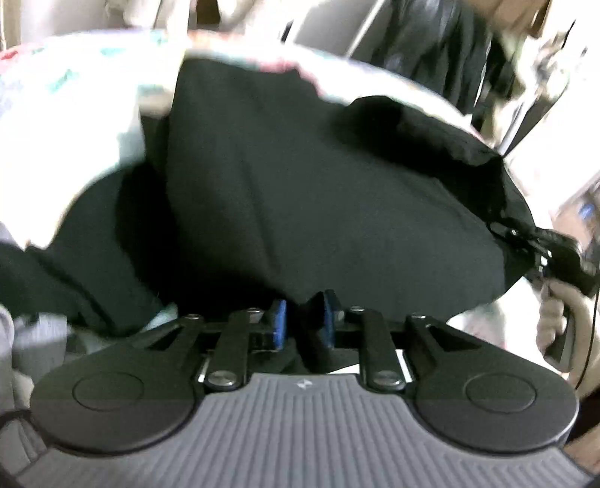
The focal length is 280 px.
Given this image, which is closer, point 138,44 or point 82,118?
point 82,118

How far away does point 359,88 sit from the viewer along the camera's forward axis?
0.520 m

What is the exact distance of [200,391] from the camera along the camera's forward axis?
61 mm

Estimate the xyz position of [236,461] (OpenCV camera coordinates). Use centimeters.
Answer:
(-1.3, 4.2, 4.0)

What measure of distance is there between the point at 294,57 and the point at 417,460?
0.604 metres

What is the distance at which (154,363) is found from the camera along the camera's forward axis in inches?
2.53

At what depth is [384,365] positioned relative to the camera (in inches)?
2.72

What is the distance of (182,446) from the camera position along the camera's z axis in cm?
4.2

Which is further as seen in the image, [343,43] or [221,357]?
[343,43]

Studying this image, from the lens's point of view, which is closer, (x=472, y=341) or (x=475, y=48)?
(x=472, y=341)

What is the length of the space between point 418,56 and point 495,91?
633mm

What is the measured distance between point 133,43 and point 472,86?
49.31 inches

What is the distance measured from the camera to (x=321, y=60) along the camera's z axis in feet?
1.748

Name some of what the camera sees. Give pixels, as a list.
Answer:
- black garment (319, 187)

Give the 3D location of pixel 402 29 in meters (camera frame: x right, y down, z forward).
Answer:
(0.362, -0.777, 0.777)

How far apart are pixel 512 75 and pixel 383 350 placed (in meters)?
1.669

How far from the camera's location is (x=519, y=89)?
39.39 inches

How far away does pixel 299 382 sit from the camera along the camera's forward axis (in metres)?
0.065
